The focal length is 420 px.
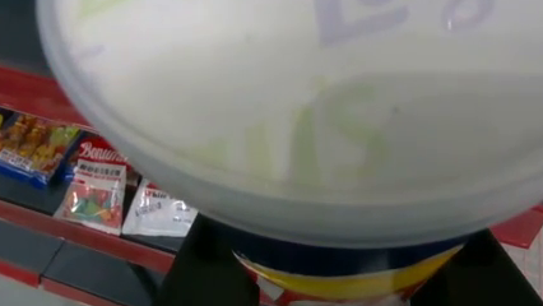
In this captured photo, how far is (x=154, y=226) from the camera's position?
72.3cm

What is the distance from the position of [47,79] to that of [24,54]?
0.043m

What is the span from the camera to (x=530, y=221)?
296mm

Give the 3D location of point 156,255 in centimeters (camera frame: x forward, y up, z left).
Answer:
(72.6, -17.6, 19.7)

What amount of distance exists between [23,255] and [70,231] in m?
0.511

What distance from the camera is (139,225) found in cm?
72.8

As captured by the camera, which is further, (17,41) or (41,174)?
(41,174)

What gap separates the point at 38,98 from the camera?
0.372 meters

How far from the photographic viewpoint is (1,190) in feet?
2.588

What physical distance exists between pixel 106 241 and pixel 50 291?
1.744ft

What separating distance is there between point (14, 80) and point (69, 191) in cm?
43.5

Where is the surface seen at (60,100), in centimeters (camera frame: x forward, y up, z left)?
(36.6, 4.5, 18.0)

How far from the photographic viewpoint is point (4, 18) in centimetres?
41.5

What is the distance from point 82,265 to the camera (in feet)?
3.674

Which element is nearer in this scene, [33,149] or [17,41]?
[17,41]

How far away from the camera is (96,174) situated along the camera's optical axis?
760 millimetres
